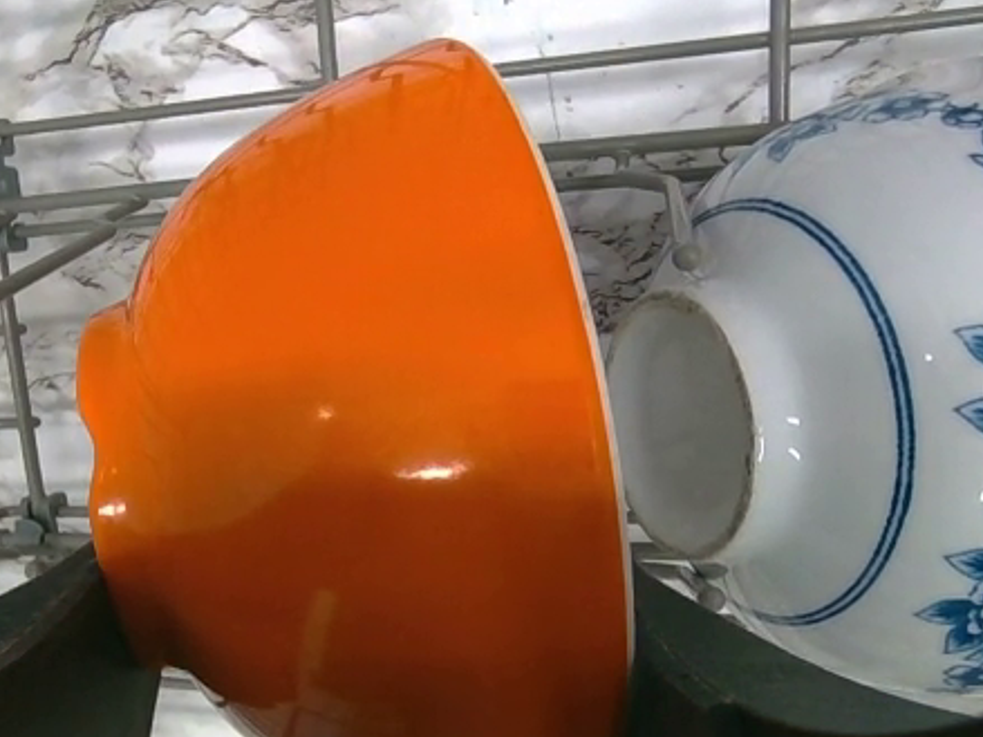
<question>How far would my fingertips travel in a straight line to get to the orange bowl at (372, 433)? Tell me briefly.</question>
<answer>My estimate: 5.7 centimetres.</answer>
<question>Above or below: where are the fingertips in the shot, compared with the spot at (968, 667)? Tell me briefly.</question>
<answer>The fingertips appear above the spot at (968, 667) in the shot.</answer>
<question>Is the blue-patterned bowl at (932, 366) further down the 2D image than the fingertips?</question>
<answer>No.</answer>
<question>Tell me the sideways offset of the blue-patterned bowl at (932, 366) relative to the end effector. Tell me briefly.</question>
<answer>From here, 8.0 centimetres to the right.</answer>
